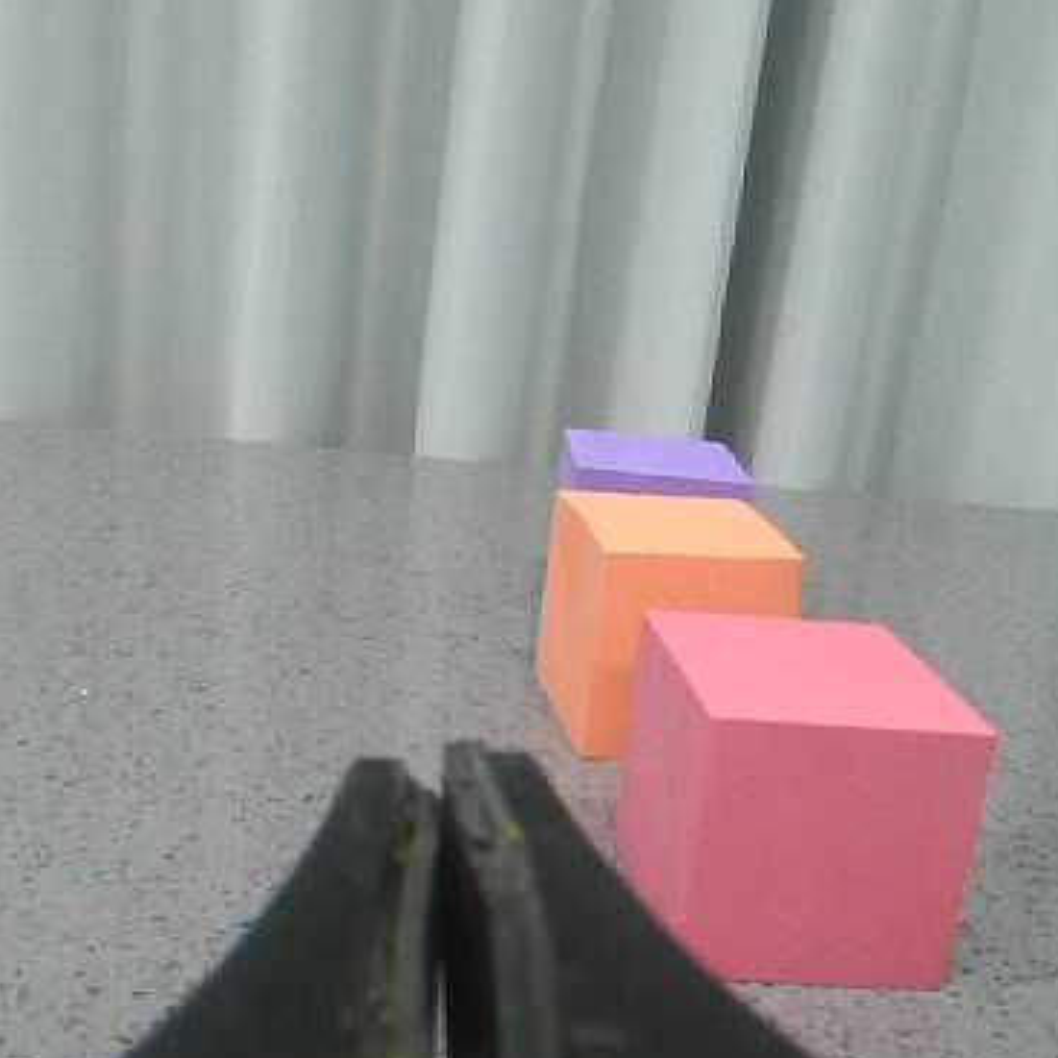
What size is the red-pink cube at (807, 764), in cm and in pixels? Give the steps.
Actual span ≈ 8.3 cm
Edge pixels: (779, 980), (827, 623)
Span in pixels = sqrt((827 - 779)^2 + (980 - 623)^2) = 360 px
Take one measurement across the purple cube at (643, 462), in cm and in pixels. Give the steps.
Actual span ≈ 6.6 cm
Edge pixels: (563, 459), (745, 467)
Span in pixels = sqrt((745 - 563)^2 + (467 - 459)^2) = 182 px
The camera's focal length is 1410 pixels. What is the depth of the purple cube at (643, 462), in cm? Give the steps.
Depth = focal length * actual span / span in pixels = 1410 * 6.6 / 182 = 51.1 cm
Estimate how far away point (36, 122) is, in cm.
67.0
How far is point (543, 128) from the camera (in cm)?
68.1
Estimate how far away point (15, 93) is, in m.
0.66
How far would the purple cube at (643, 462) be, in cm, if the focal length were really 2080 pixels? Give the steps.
Depth = focal length * actual span / span in pixels = 2080 * 6.6 / 182 = 75.4 cm
